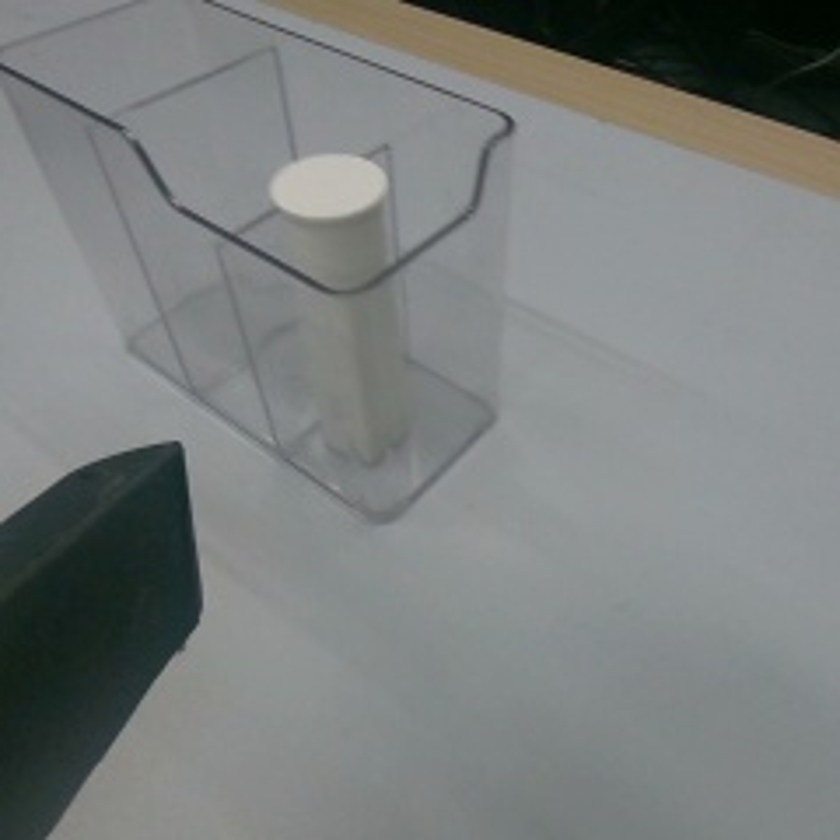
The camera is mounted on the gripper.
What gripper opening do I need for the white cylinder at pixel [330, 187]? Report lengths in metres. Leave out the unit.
0.021
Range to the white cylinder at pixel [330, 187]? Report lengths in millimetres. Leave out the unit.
172
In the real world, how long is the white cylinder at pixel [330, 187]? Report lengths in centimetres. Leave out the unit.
7.6
